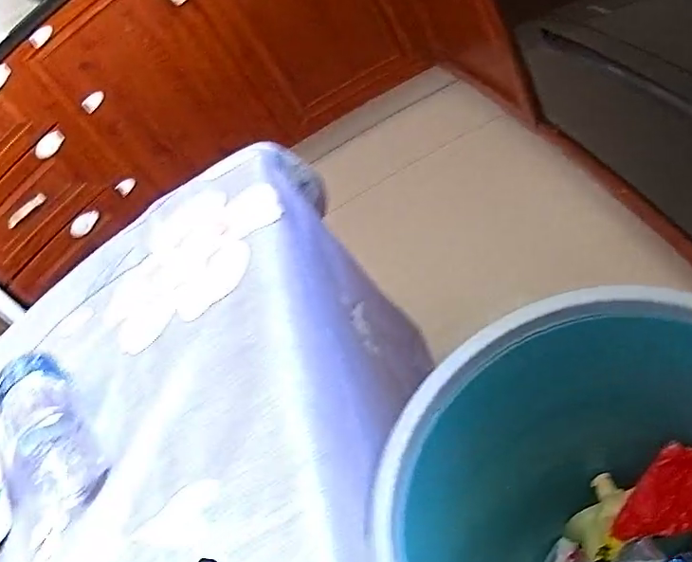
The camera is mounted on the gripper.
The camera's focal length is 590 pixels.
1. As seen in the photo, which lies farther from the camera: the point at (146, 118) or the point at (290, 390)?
The point at (146, 118).
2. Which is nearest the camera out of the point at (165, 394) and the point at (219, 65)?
The point at (165, 394).
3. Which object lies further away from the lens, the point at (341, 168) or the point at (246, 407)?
The point at (341, 168).
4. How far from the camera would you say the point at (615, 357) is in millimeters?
311 millimeters.
